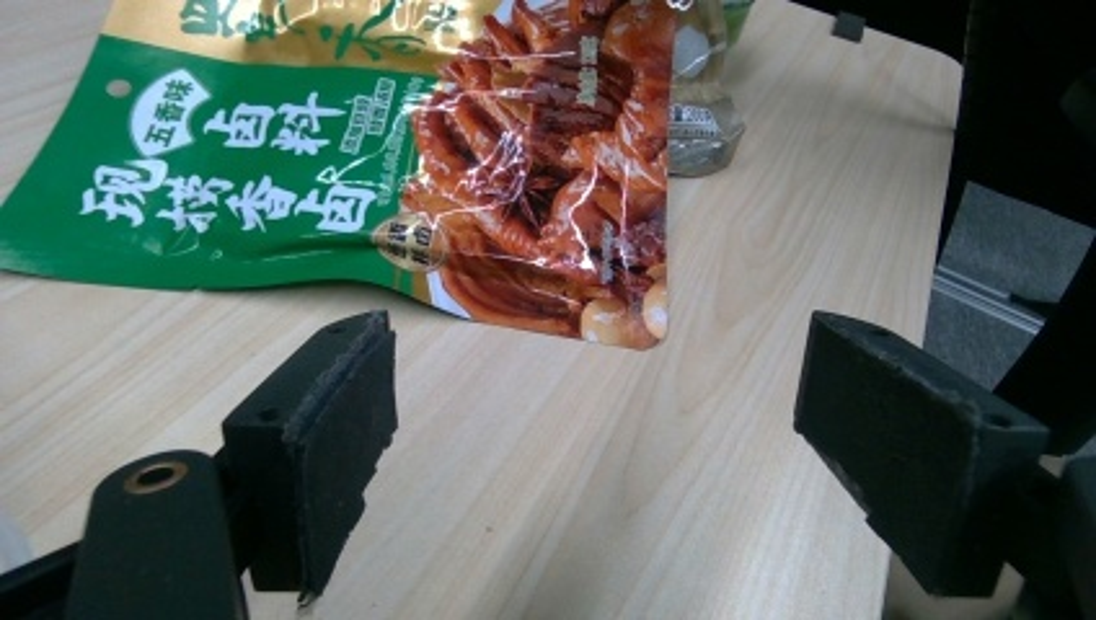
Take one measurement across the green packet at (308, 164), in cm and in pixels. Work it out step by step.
Physical span ≈ 23.2 cm
Opposite edges: (36, 158), (666, 174)
Span in pixels = √((666 − 36)² + (174 − 158)²) = 630 px
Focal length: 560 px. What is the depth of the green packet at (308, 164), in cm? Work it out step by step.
Distance = focal length × physical span ÷ span in pixels = 560 × 23.2 ÷ 630 = 20.6 cm
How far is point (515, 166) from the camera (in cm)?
21.0
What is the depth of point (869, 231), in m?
0.254
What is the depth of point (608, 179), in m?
0.216
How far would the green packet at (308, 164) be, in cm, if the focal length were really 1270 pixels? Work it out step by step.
Distance = focal length × physical span ÷ span in pixels = 1270 × 23.2 ÷ 630 = 46.8 cm
